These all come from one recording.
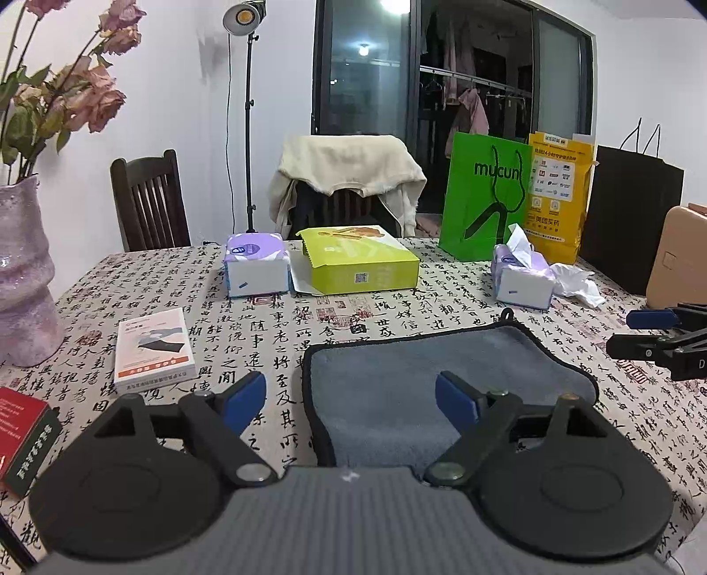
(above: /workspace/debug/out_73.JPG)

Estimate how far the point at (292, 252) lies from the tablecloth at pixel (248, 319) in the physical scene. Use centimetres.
26.7 centimetres.
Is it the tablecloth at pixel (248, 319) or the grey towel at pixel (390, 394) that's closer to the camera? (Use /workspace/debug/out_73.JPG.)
The grey towel.
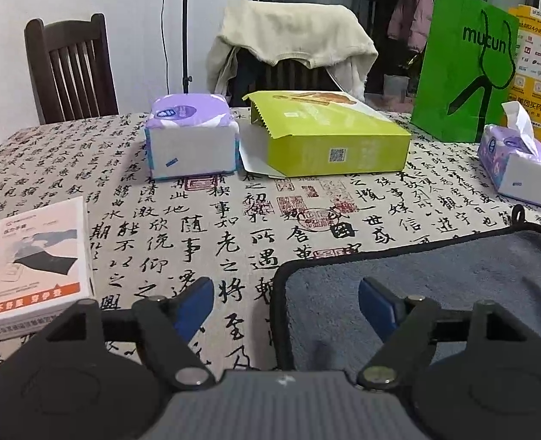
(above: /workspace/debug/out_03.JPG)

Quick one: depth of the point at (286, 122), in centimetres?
35.4 centimetres.
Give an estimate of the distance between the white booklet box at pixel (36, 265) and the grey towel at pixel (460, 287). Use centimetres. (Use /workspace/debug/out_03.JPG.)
31.8 centimetres.
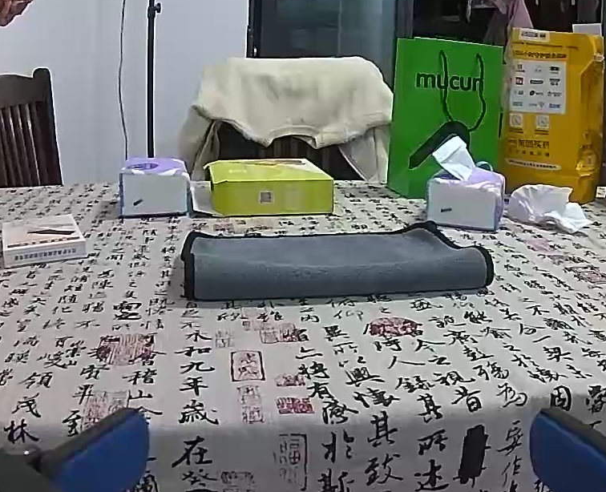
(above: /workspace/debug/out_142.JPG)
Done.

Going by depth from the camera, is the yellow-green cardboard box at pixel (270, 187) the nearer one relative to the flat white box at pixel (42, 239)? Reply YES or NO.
NO.
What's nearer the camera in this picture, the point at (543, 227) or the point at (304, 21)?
The point at (543, 227).
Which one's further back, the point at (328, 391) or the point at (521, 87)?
The point at (521, 87).
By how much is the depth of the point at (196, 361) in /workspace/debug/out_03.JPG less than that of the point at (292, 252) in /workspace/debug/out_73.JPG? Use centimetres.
61.2 centimetres.
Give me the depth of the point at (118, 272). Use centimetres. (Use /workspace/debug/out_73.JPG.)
57.6 centimetres.
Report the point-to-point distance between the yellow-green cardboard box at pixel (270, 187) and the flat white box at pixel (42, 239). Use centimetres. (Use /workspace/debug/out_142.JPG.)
33.2 centimetres.
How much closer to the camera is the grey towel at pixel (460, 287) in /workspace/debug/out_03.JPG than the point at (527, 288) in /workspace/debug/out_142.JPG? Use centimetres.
37.5 centimetres.
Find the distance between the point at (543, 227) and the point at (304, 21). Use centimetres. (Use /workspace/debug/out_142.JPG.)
187.9 centimetres.
